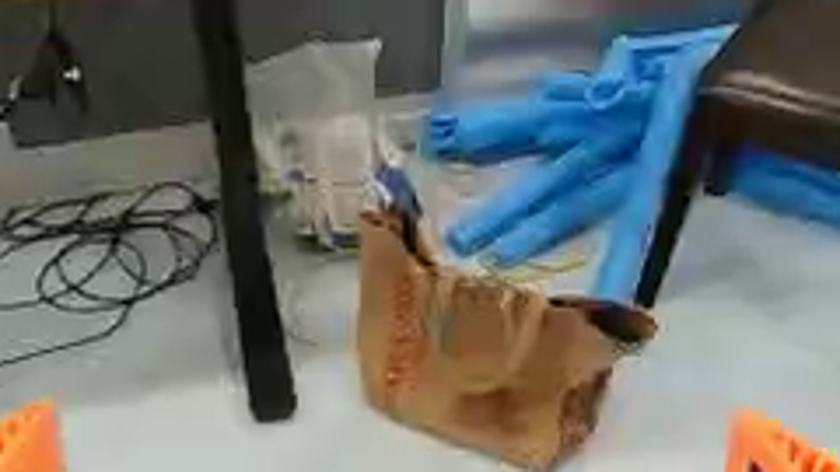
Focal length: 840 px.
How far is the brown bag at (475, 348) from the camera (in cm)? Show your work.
Physical span ~ 34.6 cm
Endpoints: (359, 299), (601, 402)
Span in the image = sqrt((601 - 359)**2 + (402 - 299)**2) = 263 px
Depth = focal length * physical span / span in the image = 840 * 34.6 / 263 = 110.5 cm
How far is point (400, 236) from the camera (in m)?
1.06
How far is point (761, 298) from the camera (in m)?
1.43
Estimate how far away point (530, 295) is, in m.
1.00
